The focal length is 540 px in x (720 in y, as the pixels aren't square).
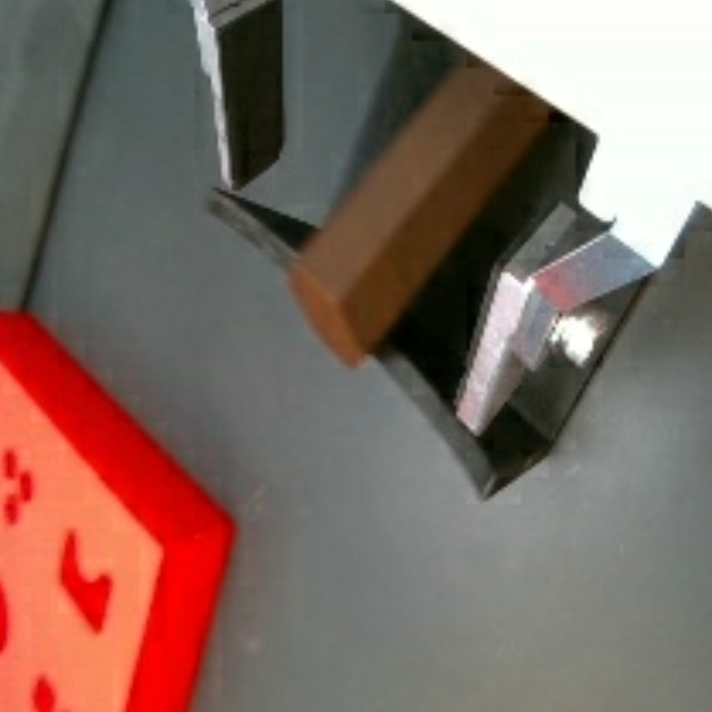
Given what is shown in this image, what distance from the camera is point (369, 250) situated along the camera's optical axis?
148 millimetres

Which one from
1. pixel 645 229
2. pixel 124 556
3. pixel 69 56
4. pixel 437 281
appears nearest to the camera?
pixel 645 229

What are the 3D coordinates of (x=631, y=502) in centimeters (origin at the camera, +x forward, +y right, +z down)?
(18.6, 9.4, 3.7)

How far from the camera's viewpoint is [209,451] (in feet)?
0.936

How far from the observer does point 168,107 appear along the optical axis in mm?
305

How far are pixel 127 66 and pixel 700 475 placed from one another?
0.335m

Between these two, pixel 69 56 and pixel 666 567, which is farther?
pixel 69 56

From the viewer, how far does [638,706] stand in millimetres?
184

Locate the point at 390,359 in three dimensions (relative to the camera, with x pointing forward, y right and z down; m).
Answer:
(0.169, 0.010, 0.001)

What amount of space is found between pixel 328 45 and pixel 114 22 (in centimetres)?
17.0

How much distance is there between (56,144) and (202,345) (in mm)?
166

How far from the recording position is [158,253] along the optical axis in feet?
1.010

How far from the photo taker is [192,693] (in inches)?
11.43

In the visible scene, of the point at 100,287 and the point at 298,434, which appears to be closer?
the point at 298,434

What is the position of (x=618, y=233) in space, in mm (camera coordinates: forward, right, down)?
(92, 44, -15)

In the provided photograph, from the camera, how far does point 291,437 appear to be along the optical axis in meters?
0.258

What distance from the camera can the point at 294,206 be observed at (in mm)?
259

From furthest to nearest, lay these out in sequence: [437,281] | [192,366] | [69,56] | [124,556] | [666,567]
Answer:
1. [69,56]
2. [192,366]
3. [124,556]
4. [437,281]
5. [666,567]

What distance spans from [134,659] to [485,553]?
0.165 m

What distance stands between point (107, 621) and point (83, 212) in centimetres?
20.4

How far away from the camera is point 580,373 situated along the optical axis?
188 millimetres

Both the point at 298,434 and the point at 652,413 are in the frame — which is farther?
the point at 298,434

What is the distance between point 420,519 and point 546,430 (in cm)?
6.0
